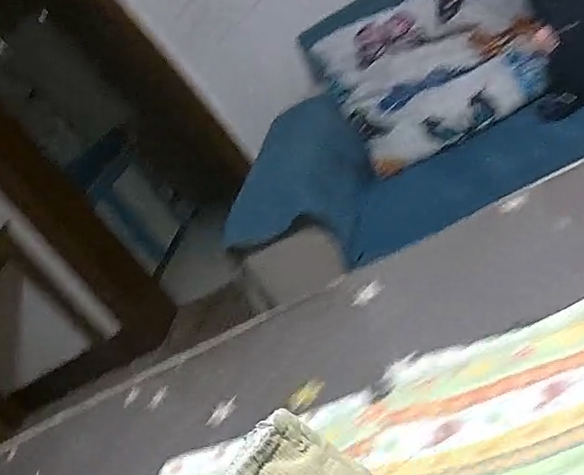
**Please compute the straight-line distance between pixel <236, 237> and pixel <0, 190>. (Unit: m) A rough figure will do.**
1.4 m

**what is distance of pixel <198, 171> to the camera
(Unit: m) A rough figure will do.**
3.7 m

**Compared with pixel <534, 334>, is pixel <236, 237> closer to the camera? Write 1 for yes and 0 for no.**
0

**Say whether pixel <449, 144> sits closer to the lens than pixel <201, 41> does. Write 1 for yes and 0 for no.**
1

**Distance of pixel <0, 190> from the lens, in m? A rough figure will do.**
2.3 m

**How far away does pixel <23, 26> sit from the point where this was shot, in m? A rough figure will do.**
3.7 m

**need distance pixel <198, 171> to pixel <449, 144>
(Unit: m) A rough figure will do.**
2.4 m

